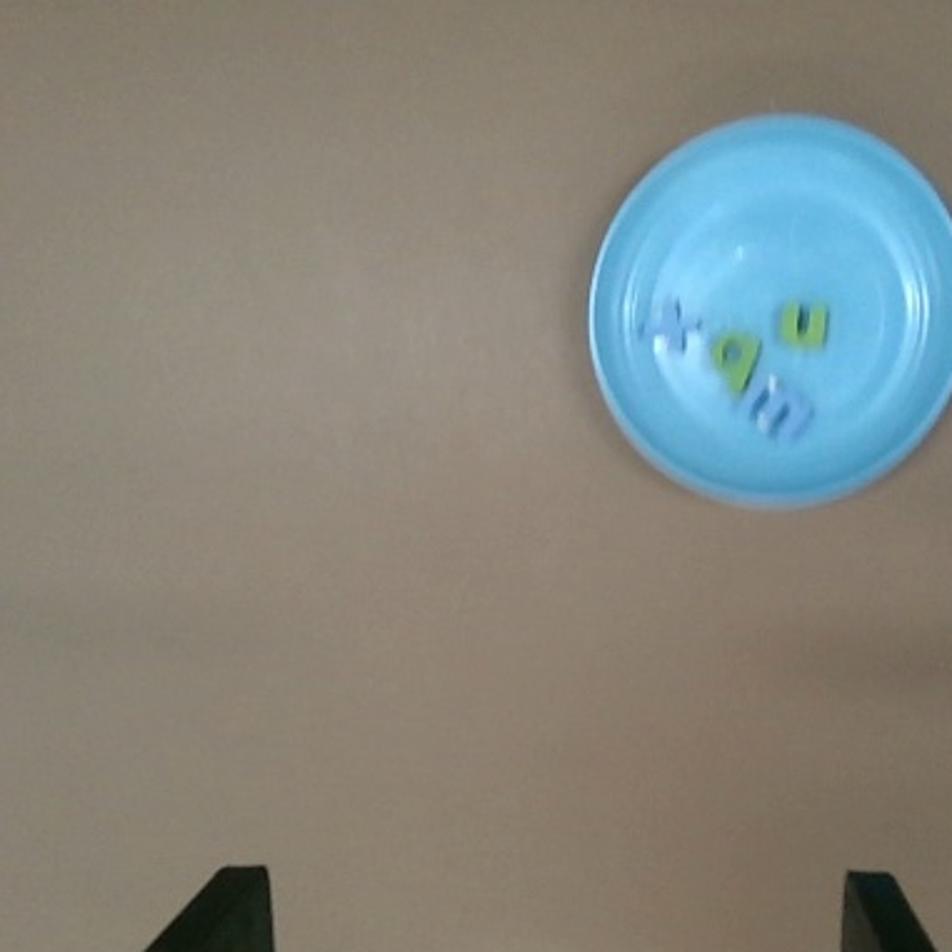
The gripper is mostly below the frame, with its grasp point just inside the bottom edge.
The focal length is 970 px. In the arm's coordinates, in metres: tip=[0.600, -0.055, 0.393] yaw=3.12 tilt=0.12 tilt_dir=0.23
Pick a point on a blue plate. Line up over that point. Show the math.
Blue plate: pixel (885, 228)
Where the gripper would land: (683, 584)
Offset right in the image ≈ 0.109 m
Offset up in the image ≈ 0.192 m
Image right, in the arm's axes = (cos(yaw), sin(yaw)) = (cos(3.12), sin(3.12)) = (-1.000, 0.022)
Image up, in the arm's axes = (-sin(yaw), cos(yaw)) = (-0.022, -1.000)
Move = offset right * image right + offset up * image up = 0.109 * (-1.000, 0.022) + 0.192 * (-0.022, -1.000) = (-0.113, -0.190) m
Target = tip + move = (0.600, -0.055) + (-0.113, -0.190) = (0.487, -0.245) m
Length of the move = sqrt((-0.113)^2 + (-0.190)^2) = 0.221 m
Already lined up (within 0.02 m)? 0.221 >= 0.02, so no
